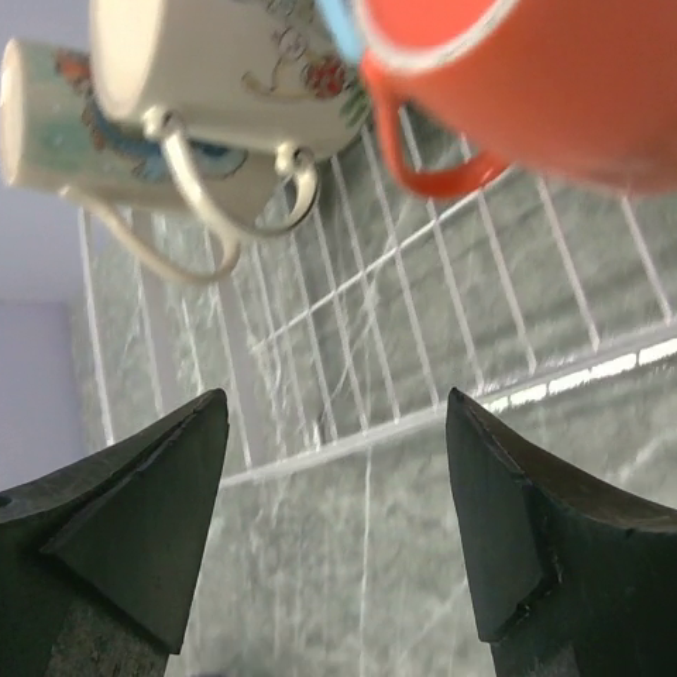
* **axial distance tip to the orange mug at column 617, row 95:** 0.04 m
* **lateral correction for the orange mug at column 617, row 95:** right
